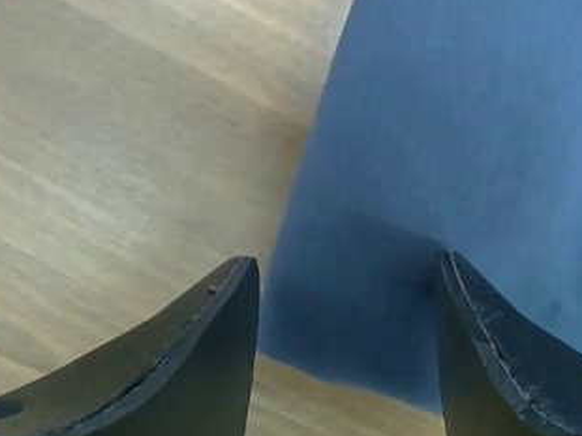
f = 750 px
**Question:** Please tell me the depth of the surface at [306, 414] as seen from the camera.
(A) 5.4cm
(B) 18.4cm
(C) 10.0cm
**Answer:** B

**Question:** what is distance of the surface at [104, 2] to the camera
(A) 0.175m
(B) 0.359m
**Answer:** A

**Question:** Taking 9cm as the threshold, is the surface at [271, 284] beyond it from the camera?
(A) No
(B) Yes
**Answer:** B

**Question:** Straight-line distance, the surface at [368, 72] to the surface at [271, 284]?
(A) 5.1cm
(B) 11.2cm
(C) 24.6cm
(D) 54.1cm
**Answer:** A

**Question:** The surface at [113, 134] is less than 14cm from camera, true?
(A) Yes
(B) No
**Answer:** B

